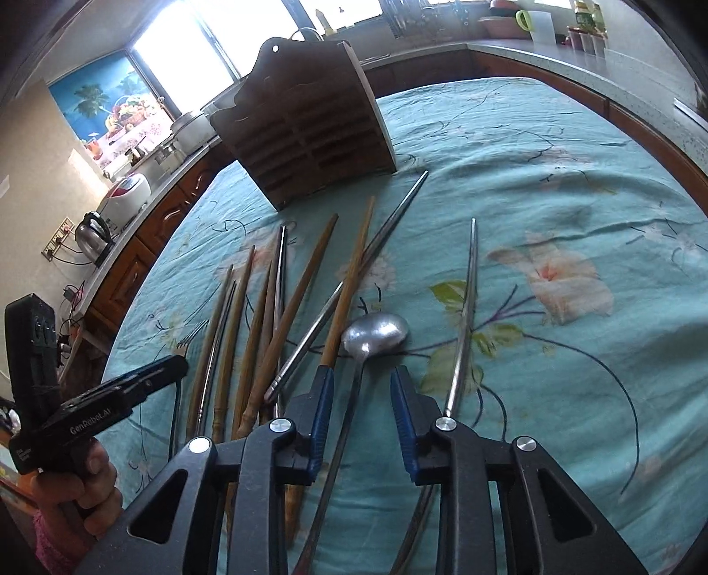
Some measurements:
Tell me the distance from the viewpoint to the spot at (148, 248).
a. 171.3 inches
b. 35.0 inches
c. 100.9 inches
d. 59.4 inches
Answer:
b. 35.0 inches
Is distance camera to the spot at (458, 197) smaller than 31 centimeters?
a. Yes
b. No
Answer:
a. Yes
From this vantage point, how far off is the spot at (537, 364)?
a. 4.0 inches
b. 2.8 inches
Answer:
a. 4.0 inches
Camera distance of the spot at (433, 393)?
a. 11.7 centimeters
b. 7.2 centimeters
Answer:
a. 11.7 centimeters
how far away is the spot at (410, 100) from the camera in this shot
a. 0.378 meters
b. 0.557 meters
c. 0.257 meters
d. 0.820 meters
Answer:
a. 0.378 meters
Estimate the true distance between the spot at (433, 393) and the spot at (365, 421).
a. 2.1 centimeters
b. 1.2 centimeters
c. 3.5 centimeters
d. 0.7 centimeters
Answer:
c. 3.5 centimeters
